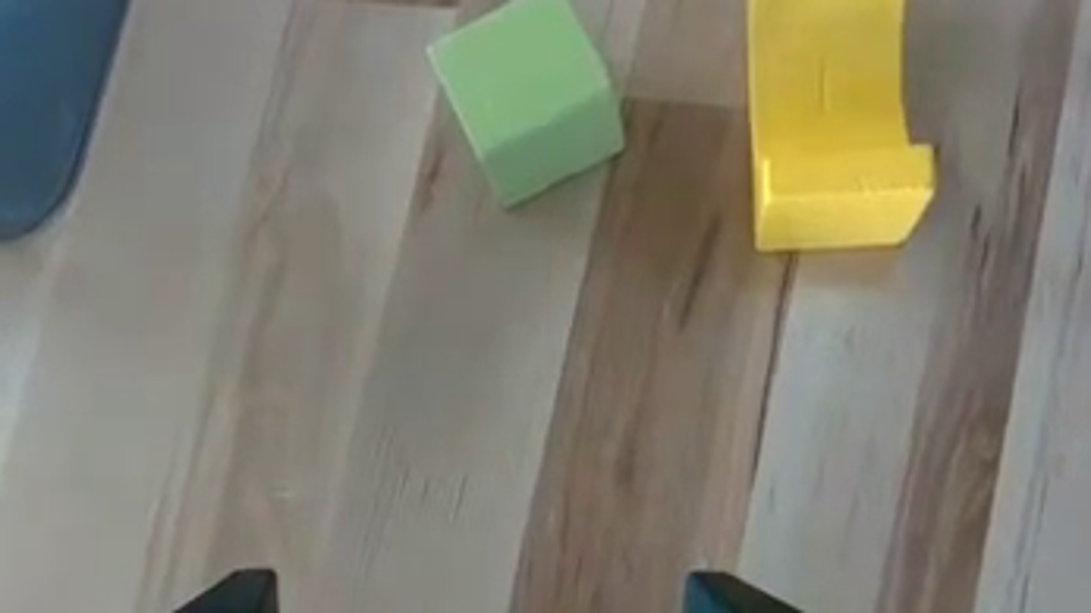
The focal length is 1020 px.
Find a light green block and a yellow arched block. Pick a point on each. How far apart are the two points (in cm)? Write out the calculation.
Light green block: pixel (526, 80), depth ≈ 20.8 cm
Yellow arched block: pixel (841, 165), depth ≈ 18.8 cm
Offset across the image ≈ 6.0 cm
Depth offset = 20.8 − 18.8 = 2.0 cm
Total distance = √(offset across the image² + depth offset²) = √(6.0² + 2.0²) = 6.3 cm
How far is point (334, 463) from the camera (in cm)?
23.7
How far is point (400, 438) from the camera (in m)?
0.234
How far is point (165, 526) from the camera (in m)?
0.246
